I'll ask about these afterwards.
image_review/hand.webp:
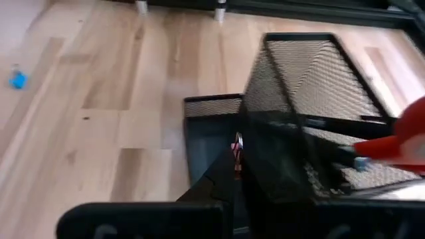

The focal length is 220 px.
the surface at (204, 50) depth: 26.4 centimeters.
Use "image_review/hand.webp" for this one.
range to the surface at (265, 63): 13.7 centimeters.
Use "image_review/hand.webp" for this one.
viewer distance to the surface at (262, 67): 14.1 centimeters.
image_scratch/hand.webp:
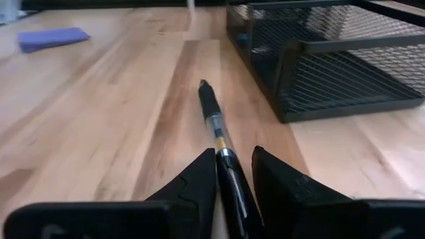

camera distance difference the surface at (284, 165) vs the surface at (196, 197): 2.2 centimeters.
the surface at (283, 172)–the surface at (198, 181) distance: 3.1 centimeters.
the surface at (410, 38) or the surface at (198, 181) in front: The surface at (198, 181).
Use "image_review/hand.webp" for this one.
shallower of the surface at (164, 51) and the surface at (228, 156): The surface at (228, 156).
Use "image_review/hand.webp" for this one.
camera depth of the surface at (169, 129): 20.3 centimeters.
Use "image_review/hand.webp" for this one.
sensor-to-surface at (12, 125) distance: 18.4 centimeters.
